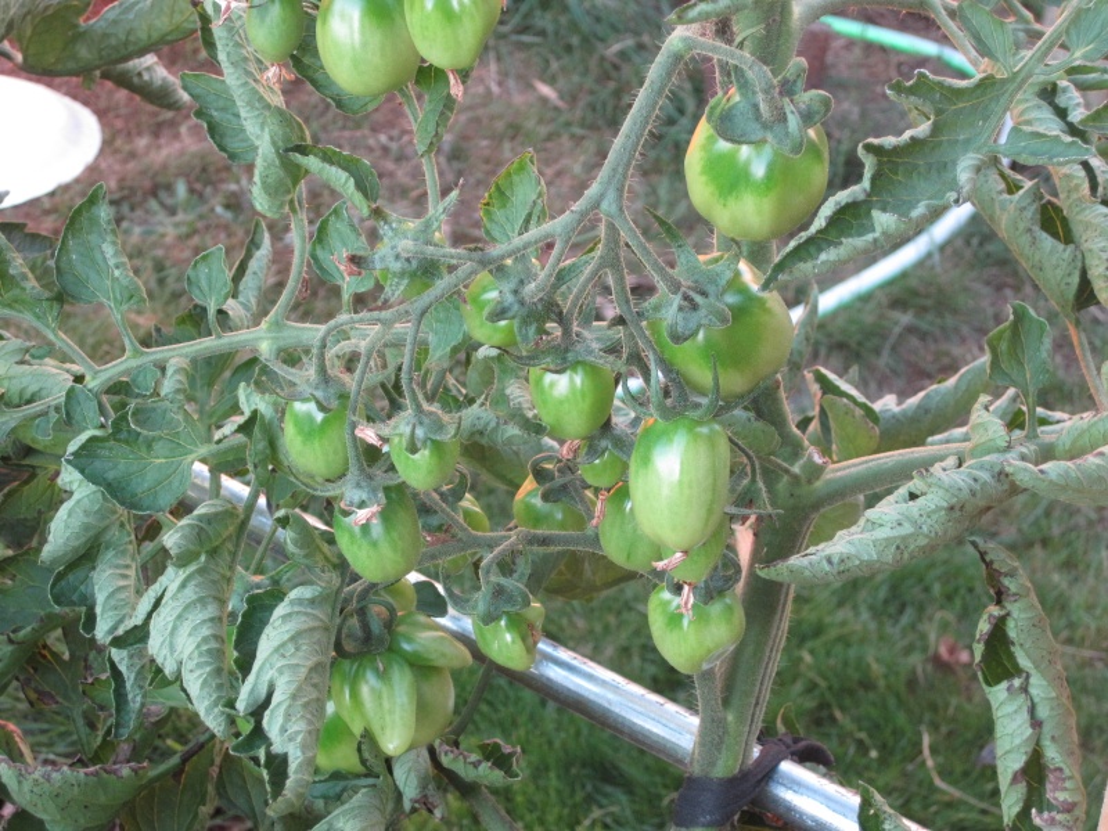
<question>Pick the farther one: the round green tomato @ [733, 341] or the unripe tomato cluster @ [392, 694].</question>
<answer>unripe tomato cluster</answer>
<question>I need the width of the round green tomato @ [733, 341]. Measure in m. Digits only.</question>
<answer>0.036</answer>
<question>What's the minimum gripper opening that fits around the unripe tomato cluster @ [392, 694]? Measure in m. Digits only.</question>
<answer>0.043</answer>
